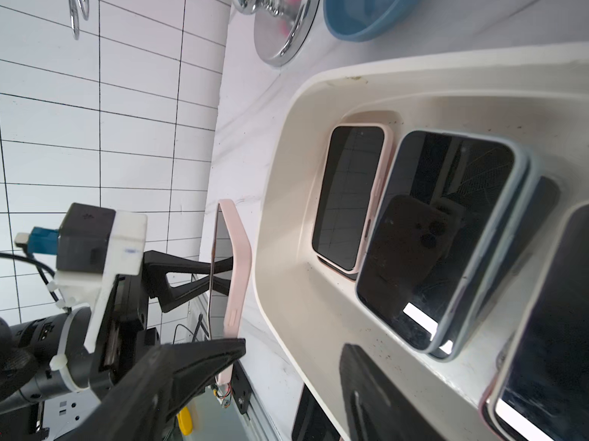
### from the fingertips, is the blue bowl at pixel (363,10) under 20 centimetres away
No

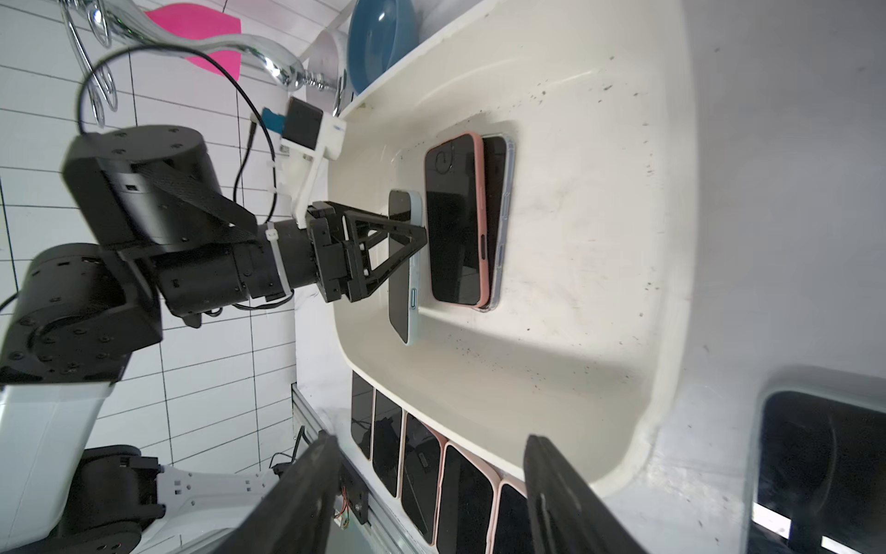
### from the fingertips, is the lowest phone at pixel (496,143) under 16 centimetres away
No

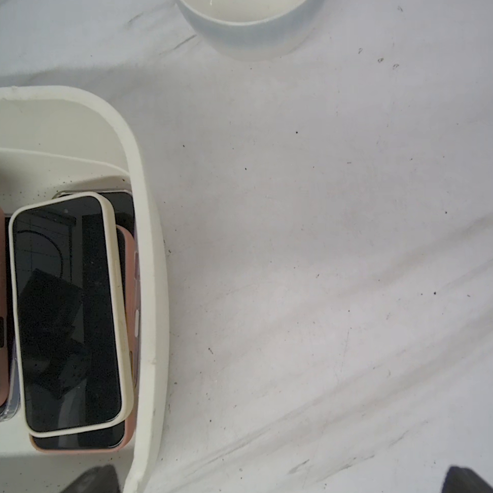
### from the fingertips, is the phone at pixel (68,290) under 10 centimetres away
No

